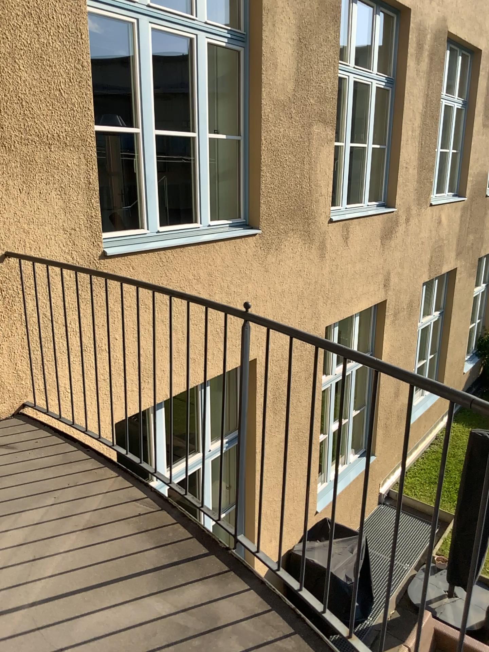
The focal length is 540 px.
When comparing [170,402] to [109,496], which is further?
[109,496]

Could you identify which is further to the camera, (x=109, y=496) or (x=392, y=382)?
(x=109, y=496)

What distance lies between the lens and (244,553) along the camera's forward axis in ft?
7.18

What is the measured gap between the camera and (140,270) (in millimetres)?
4117

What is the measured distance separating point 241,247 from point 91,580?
3.28m

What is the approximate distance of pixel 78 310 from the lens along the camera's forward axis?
145 inches

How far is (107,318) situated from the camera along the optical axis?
3.86 meters

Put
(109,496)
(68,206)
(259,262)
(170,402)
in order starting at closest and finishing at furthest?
(170,402) < (109,496) < (68,206) < (259,262)

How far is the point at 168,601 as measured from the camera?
1988mm

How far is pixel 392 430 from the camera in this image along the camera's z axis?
1.50 meters

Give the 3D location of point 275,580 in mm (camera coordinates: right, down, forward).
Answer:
(111, 967, 2041)

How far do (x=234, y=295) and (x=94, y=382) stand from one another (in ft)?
4.98

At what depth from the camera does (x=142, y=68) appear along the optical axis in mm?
3939

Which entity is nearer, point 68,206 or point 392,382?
point 392,382

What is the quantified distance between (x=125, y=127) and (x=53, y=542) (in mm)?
2928

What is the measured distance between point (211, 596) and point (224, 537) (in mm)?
301

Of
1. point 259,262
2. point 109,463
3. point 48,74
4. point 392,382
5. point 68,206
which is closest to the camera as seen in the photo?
point 392,382

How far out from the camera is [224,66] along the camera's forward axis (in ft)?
15.2

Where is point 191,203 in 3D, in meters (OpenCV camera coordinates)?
(-0.46, -1.01, 4.55)

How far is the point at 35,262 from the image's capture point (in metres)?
3.37

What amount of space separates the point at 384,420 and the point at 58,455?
6.69ft

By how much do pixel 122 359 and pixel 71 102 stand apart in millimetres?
1778

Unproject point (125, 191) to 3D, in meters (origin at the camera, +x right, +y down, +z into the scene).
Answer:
(-0.92, -1.02, 4.14)
